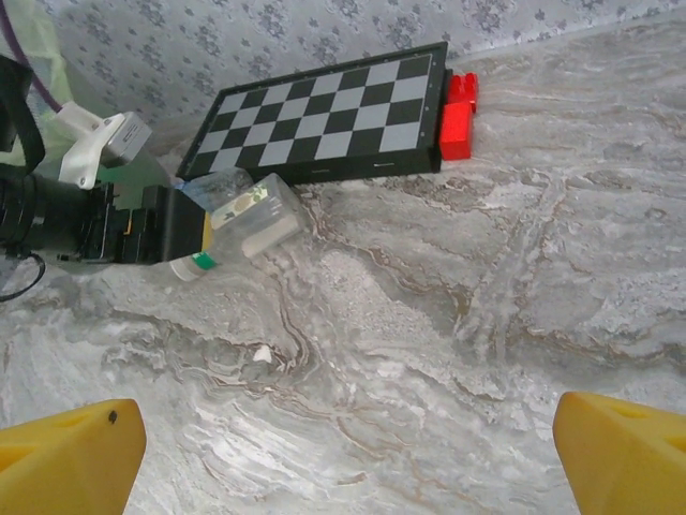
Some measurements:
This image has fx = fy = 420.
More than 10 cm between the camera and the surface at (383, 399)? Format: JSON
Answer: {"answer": true}
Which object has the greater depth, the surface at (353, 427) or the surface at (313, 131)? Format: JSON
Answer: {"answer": "surface at (313, 131)"}
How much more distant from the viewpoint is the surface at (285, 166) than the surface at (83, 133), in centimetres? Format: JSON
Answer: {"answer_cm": 16.2}
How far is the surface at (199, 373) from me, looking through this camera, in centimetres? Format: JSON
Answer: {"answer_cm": 43.4}
